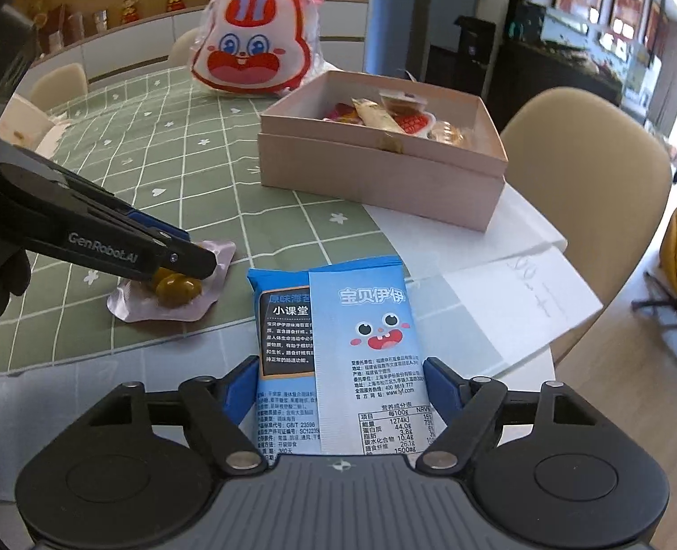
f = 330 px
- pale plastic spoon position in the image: pale plastic spoon not found
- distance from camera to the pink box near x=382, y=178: 0.25 m
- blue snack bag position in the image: x=338, y=370
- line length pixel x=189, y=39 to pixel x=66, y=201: 1.08 m
